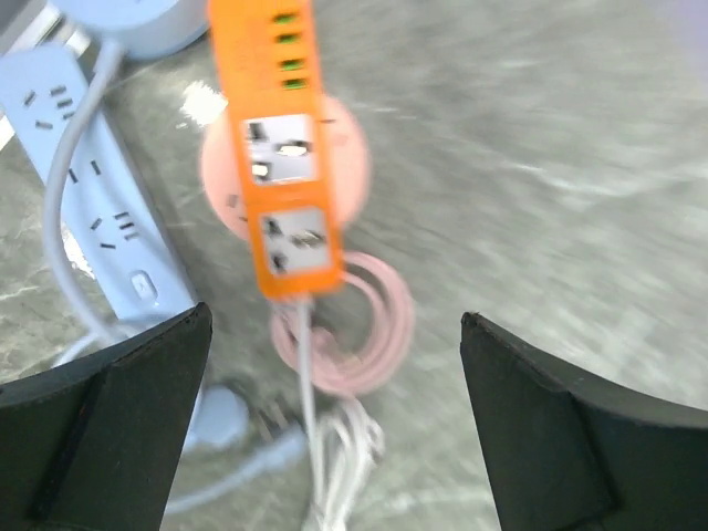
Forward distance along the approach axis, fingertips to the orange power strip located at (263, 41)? 14.2 cm more.
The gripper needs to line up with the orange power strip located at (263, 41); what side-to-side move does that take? Roughly 4.0 cm to the left for the orange power strip located at (263, 41).
